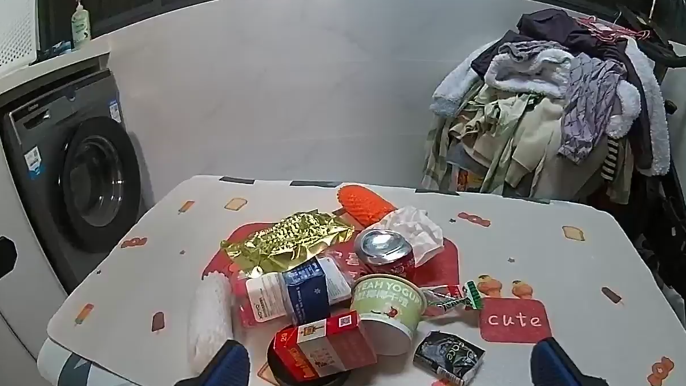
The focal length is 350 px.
[request] At which pixel can you see the patterned table, and how far away, in cm? Not visible? Then just say missing.
[reply] (591, 280), 47.5 cm
[request] Point to a white tissue, then give the depth in cm. Not visible? Then just say missing.
[reply] (414, 229), 49.6 cm
[request] What's the grasp width for the dark crumpled wrapper? Not visible? Then just say missing.
[reply] It measures about 6.8 cm.
[request] Give the pixel coordinates of a green yogurt cup. Not visible? Then just say missing.
[reply] (387, 310)
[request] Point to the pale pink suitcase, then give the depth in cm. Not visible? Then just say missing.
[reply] missing
